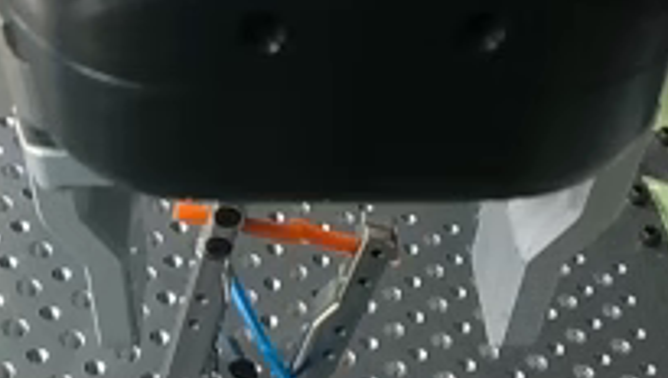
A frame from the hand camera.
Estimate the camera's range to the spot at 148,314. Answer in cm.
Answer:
35.7 centimeters
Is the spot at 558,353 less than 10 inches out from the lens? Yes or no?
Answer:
No
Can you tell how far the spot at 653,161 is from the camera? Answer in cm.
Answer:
54.2 centimeters
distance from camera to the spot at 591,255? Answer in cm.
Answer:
46.4 centimeters
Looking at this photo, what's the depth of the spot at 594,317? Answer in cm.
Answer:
43.3 centimeters
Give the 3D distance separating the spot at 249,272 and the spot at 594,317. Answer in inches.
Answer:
6.0 inches
